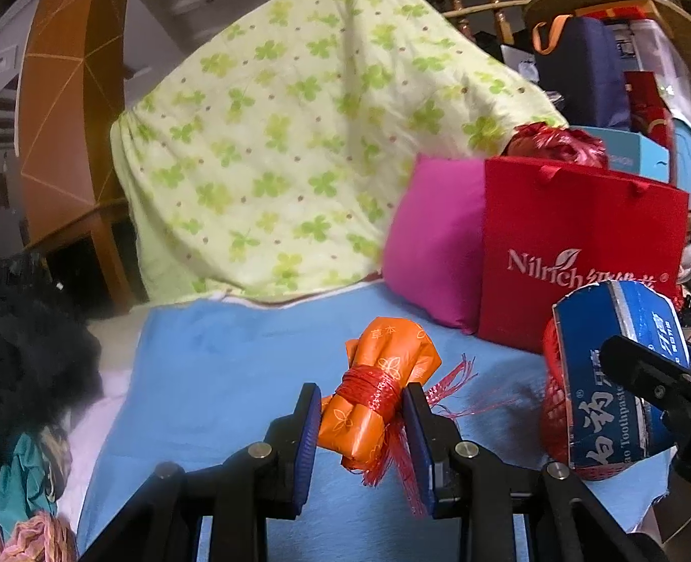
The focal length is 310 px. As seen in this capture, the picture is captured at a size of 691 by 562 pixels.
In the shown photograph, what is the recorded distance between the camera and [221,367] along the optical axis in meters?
0.597

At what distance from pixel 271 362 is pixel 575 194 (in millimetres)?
592

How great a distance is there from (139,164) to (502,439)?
4.064ft

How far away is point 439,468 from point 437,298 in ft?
1.834

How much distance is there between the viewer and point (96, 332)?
2.383ft

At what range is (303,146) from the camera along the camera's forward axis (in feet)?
3.326

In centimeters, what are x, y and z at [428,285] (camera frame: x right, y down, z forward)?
(16.7, 0.8, 61.8)

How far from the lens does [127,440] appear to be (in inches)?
15.86

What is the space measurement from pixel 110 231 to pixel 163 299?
0.338 meters

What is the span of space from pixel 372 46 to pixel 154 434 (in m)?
1.163

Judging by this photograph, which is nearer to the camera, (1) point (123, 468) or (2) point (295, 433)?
(2) point (295, 433)

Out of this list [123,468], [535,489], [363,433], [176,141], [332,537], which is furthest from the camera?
[176,141]

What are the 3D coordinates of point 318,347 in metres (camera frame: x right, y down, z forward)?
(-0.055, 0.134, 0.615)

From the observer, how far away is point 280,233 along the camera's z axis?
3.350 feet

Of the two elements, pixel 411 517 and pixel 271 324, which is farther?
pixel 271 324

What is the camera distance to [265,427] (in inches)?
16.67

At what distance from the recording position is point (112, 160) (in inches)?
33.74

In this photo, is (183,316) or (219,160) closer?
(183,316)

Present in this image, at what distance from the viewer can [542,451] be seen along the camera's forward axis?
0.938 ft

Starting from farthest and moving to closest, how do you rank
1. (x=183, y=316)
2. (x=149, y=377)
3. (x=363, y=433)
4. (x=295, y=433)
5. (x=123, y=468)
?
(x=183, y=316) > (x=149, y=377) > (x=123, y=468) > (x=363, y=433) > (x=295, y=433)

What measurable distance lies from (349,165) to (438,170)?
0.430 meters

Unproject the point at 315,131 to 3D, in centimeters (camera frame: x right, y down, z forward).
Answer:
(-10.8, -52.9, 100.6)

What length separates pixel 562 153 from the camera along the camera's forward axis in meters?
0.435
